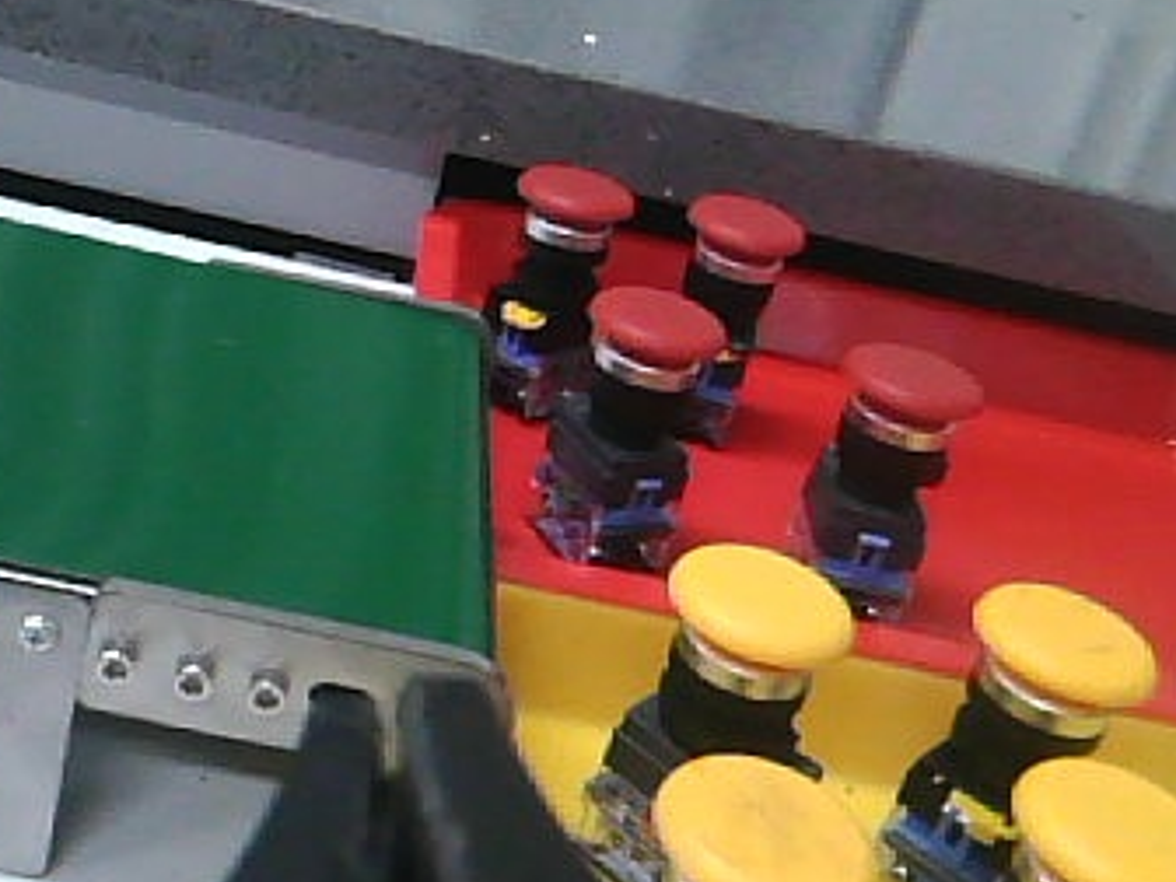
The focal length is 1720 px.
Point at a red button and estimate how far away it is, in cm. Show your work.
Location: (904, 383)
Opposite edges: (846, 369), (981, 403)
Span in the image = √((981 − 846)² + (403 − 369)²) = 139 px
Physical span ≈ 3.6 cm
Depth = focal length × physical span ÷ span in the image = 1720 × 3.6 ÷ 139 = 44.5 cm
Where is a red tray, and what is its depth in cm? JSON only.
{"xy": [1139, 477], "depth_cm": 62.3}
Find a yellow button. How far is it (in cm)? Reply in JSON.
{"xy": [764, 845], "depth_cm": 28.2}
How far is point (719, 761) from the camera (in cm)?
29.8
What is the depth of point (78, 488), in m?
0.345
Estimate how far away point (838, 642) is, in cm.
34.3
